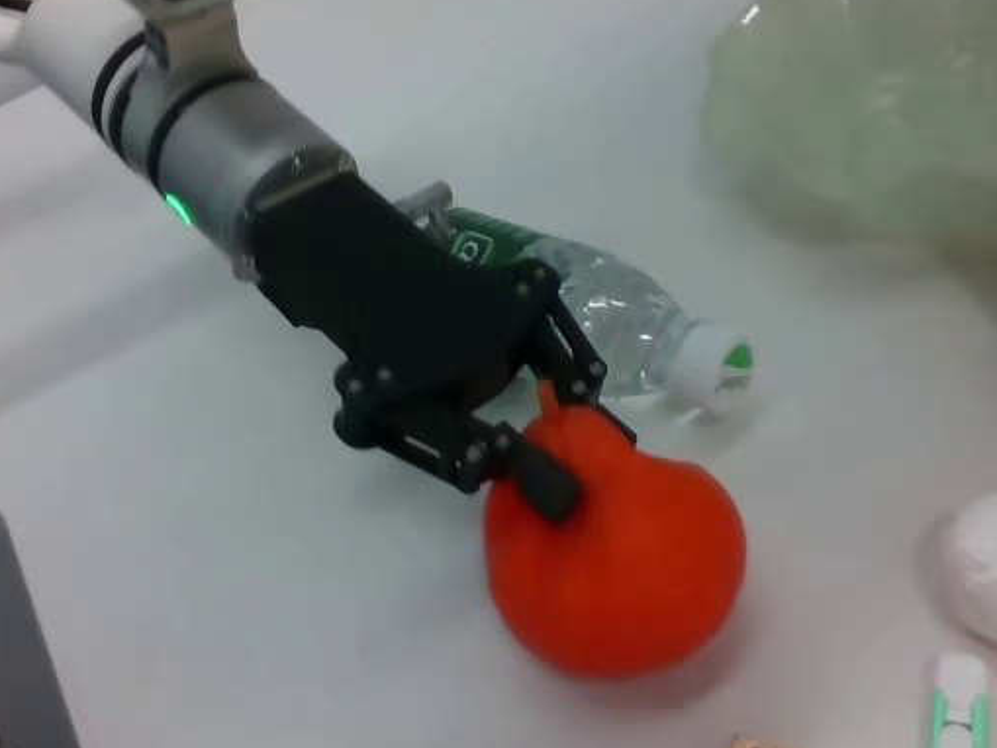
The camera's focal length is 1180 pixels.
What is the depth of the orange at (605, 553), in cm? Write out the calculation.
Actual size ≈ 6.9 cm
Endpoints: (547, 662), (657, 459)
Apparent size = √((657 − 547)² + (662 − 459)²) = 231 px
Distance = focal length × actual size ÷ apparent size = 1180 × 6.9 ÷ 231 = 35.2 cm
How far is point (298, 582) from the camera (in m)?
0.46
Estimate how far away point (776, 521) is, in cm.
42.7
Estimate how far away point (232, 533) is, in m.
0.49
